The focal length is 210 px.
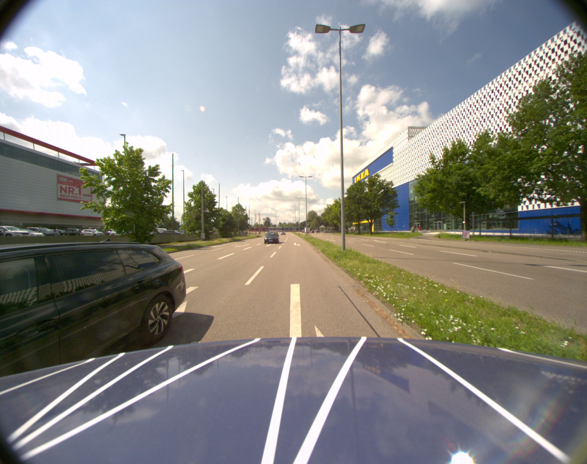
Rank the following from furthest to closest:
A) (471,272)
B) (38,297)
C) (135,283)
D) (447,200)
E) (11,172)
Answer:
(11,172)
(447,200)
(471,272)
(135,283)
(38,297)

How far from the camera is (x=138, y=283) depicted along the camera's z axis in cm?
277

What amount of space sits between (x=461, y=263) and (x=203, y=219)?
32.7m

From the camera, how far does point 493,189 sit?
24223mm

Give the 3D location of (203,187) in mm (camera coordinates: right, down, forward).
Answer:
(-15836, -8097, 35965)

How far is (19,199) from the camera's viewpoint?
184ft

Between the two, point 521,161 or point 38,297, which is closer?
point 38,297

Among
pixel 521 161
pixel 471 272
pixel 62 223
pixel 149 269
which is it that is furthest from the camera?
pixel 62 223

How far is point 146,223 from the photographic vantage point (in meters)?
21.6

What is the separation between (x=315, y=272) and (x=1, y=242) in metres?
22.5

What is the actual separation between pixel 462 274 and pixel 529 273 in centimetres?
290

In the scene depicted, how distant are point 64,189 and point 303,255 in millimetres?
94123

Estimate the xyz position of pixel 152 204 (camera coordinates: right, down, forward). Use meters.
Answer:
(-13.50, -2.83, 19.59)

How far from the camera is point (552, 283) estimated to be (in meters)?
6.37

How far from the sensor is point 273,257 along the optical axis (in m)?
12.8

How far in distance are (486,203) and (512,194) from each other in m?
3.92

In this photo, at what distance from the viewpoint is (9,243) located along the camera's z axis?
1493 cm

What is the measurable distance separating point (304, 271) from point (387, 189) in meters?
47.1

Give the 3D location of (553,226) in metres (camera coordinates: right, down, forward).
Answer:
(37.28, -1.15, 29.70)

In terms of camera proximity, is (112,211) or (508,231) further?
(508,231)

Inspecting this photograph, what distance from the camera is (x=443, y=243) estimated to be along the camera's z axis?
22107mm

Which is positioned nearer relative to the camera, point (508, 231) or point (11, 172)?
point (508, 231)

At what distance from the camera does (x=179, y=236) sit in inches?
1507
